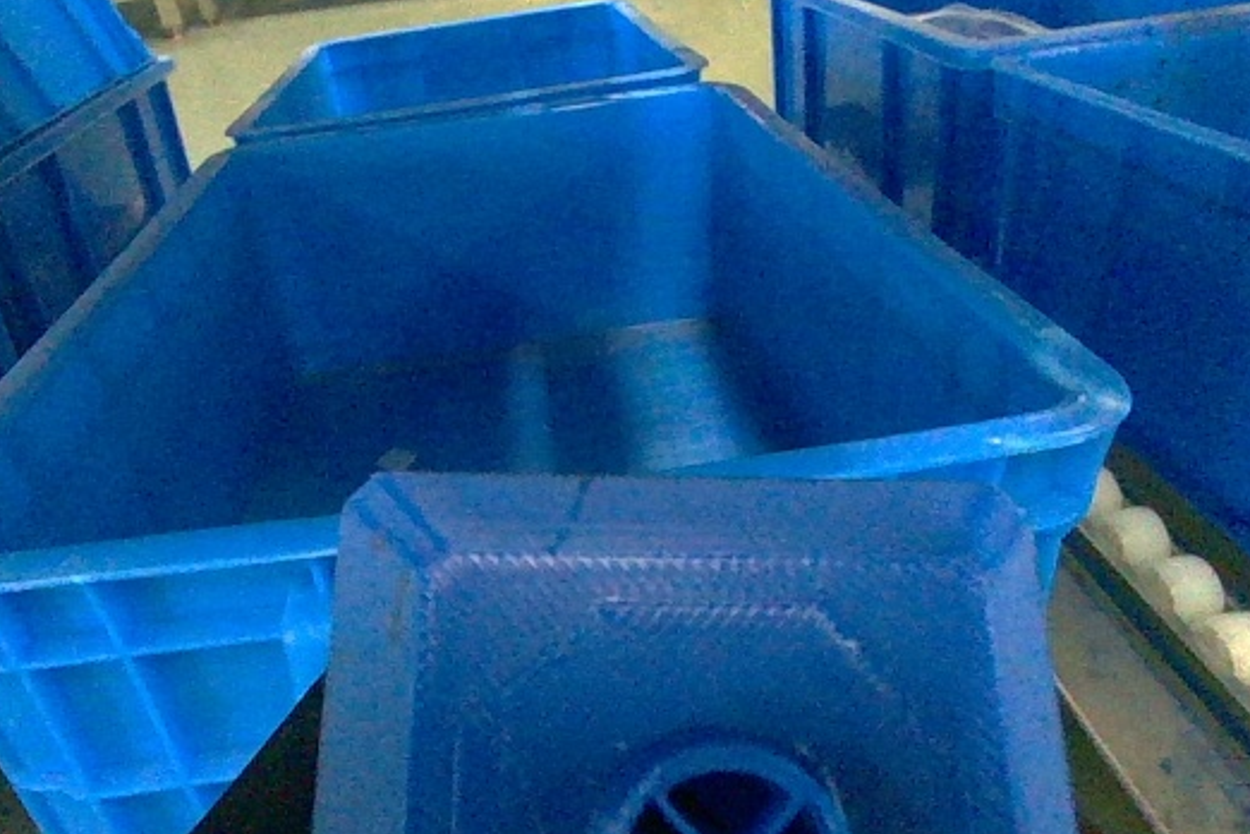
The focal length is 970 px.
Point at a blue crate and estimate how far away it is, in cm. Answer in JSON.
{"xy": [583, 49], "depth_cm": 99.5}
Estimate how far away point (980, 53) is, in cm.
57.4
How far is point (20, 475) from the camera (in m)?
0.300
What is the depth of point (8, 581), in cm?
21.5
